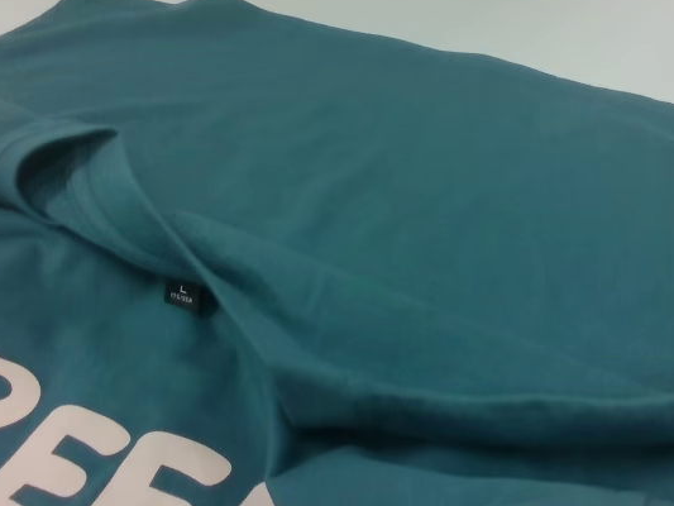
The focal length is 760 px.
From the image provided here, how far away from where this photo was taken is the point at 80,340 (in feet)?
1.070

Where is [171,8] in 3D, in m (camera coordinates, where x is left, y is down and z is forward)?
(0.128, -0.190, 0.604)

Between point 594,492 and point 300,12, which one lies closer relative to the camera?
point 594,492

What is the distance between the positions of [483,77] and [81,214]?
0.918 feet

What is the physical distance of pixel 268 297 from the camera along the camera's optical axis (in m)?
0.341

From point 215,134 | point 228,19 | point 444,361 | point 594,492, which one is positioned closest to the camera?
point 594,492

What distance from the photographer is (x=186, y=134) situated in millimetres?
454

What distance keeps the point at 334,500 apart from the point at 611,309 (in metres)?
0.155

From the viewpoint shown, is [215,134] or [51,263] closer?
[51,263]

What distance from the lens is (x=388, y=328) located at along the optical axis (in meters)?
0.328

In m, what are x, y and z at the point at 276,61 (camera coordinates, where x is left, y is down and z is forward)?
(0.042, -0.133, 0.533)

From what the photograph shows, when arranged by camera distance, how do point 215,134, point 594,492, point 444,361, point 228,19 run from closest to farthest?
point 594,492 → point 444,361 → point 215,134 → point 228,19

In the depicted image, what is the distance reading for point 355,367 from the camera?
313 mm

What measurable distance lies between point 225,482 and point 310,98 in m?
0.283

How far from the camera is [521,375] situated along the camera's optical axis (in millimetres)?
308

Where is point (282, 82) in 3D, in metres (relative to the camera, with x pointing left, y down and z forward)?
(0.036, -0.113, 0.508)

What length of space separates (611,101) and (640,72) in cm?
5.4

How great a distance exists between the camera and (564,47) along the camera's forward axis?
55.2cm

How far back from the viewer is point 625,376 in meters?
0.308

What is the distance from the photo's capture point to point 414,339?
0.324 m

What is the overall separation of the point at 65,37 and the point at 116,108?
0.401 feet

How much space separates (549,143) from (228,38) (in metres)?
0.249

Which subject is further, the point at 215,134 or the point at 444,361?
the point at 215,134
